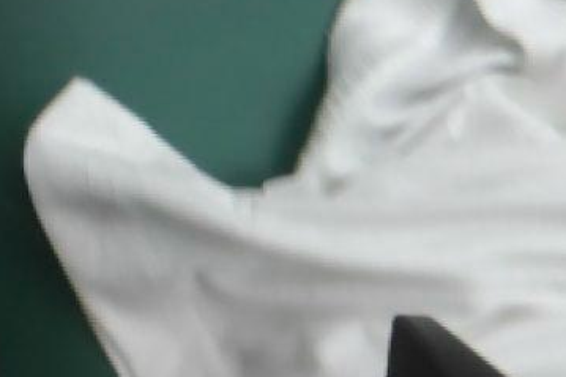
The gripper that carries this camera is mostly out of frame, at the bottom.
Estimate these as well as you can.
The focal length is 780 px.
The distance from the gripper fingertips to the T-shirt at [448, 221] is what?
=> 13.0cm
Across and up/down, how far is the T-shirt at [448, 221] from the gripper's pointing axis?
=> right by 7.4cm, down by 2.3cm
